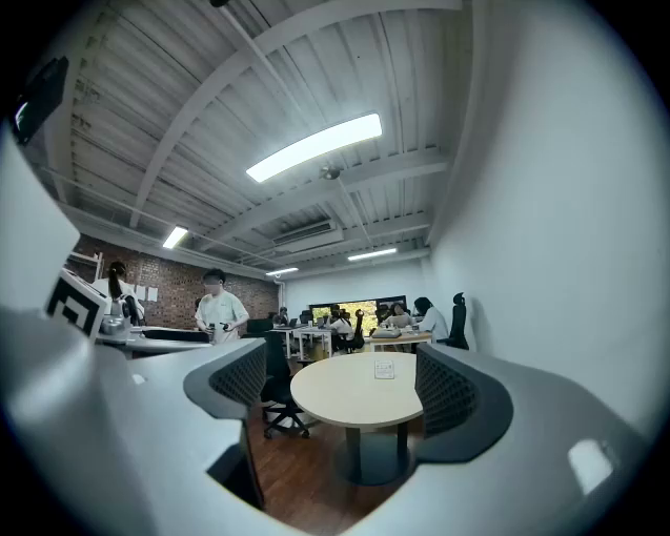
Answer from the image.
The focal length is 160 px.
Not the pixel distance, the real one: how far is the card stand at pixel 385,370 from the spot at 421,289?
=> 414.2 cm
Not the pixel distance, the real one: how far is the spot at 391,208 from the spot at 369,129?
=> 213.7 cm
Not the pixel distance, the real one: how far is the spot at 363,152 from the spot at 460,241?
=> 179.5 cm
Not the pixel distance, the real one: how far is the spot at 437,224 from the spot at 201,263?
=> 554.8 cm
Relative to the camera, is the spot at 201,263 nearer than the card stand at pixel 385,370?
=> no
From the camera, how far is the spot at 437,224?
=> 262.3 cm
